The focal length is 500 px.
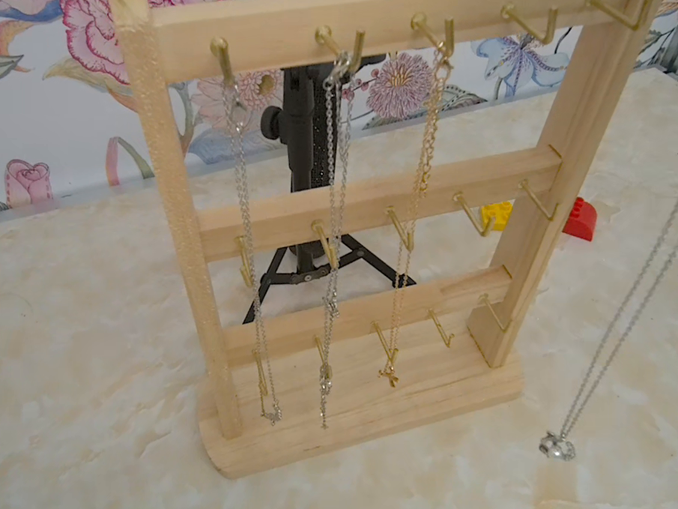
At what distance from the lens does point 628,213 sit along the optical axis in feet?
1.782

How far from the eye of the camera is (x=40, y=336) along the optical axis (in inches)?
16.37

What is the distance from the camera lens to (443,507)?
0.330 metres

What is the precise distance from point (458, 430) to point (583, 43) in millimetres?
247

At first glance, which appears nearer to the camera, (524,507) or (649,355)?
(524,507)

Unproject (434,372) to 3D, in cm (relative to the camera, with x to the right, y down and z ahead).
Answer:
(7.4, 8.6, 38.8)

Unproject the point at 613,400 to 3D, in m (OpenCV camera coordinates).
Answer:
(0.211, 0.107, 0.389)

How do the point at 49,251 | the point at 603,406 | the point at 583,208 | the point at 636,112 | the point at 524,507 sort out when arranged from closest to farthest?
the point at 524,507 < the point at 603,406 < the point at 49,251 < the point at 583,208 < the point at 636,112

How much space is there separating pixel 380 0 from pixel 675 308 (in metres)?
0.408

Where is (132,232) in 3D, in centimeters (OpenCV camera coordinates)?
(-20.9, -1.9, 50.6)

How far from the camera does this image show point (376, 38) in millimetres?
205

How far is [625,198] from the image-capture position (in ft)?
1.842

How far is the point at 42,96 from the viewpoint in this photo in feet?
1.636

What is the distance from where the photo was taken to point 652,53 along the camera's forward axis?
80.7 cm

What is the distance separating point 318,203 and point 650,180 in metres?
0.488

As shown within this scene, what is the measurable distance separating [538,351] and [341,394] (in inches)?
6.77

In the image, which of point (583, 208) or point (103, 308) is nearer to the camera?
point (103, 308)

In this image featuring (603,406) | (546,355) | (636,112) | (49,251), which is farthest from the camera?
(636,112)

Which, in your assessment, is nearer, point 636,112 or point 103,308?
point 103,308

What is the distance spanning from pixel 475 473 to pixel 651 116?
547 mm

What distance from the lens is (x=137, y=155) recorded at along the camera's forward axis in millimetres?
572

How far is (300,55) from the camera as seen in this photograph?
7.90 inches

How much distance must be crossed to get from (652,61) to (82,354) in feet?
2.903
